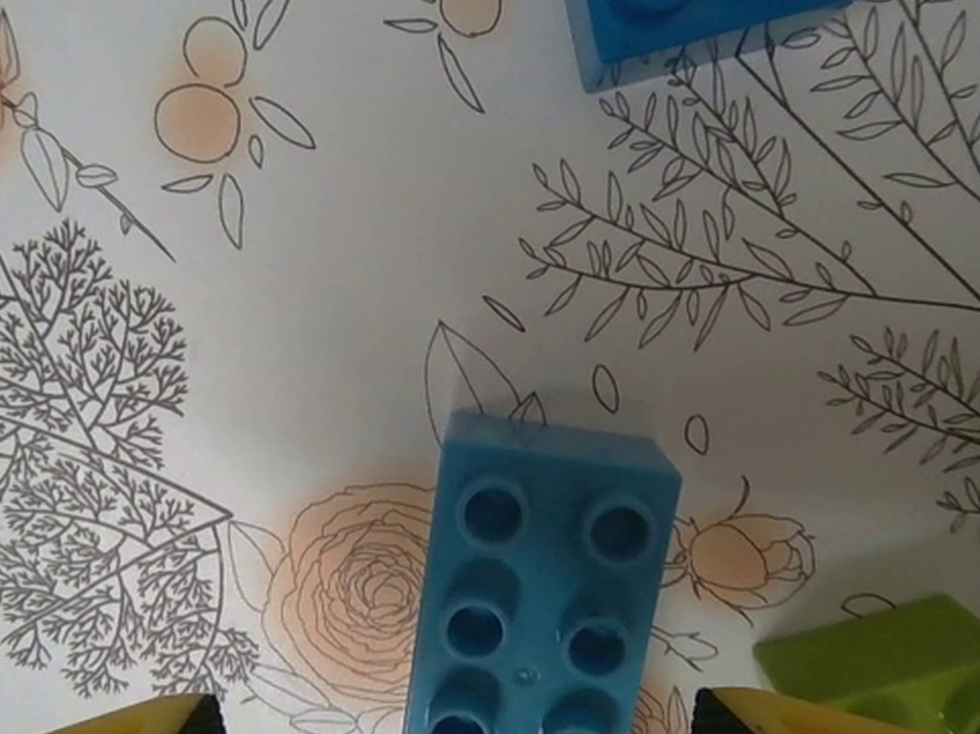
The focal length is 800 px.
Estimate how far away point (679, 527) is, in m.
0.124
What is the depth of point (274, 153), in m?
0.115
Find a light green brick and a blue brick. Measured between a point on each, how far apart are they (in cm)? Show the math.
Light green brick: pixel (903, 673), depth ≈ 10.9 cm
Blue brick: pixel (536, 641), depth ≈ 10.8 cm
Gap across the image ≈ 5.1 cm
Depth gap = 10.9 - 10.8 = 0.1 cm
Straight-line distance = √(gap across the image² + depth gap²) = √(5.1² + 0.1²) = 5.1 cm
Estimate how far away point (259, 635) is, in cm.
13.2
